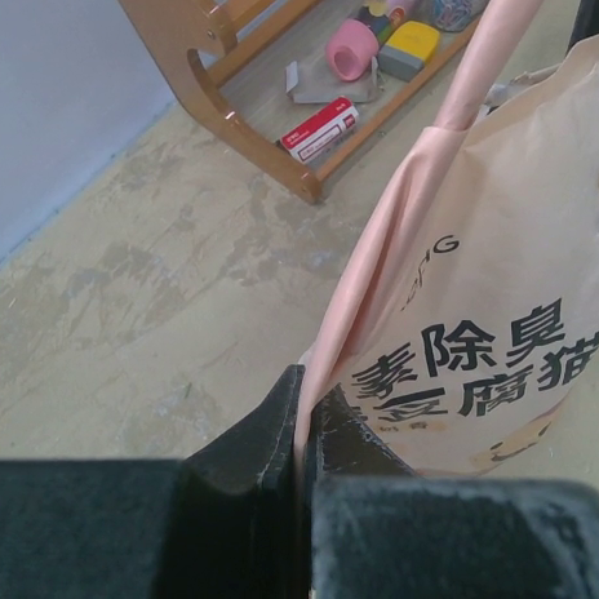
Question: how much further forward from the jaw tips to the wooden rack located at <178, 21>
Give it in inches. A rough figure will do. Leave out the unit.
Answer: 11

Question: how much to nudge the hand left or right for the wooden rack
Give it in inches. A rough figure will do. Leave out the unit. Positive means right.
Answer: -4

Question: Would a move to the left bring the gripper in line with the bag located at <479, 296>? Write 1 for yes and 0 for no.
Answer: 0

